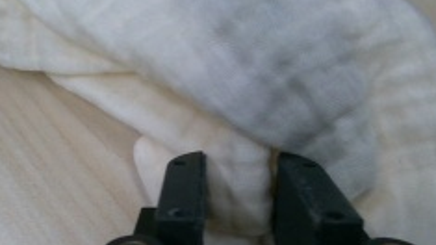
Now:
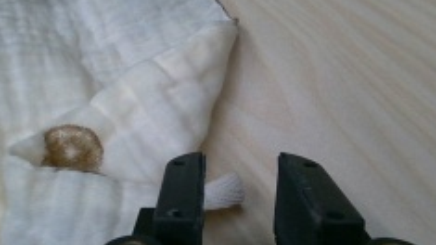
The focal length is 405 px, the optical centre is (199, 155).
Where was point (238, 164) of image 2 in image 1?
hidden
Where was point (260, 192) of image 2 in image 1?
out of view
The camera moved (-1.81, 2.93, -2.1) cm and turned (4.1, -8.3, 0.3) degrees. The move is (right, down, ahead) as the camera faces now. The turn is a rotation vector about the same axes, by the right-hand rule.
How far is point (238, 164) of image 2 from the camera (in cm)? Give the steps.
Same point in image 1: hidden, so can't triangulate
Depth ≈ 13.9 cm
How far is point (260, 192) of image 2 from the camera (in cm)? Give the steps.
Same point in image 1: out of view, so can't triangulate
Depth ≈ 13.4 cm
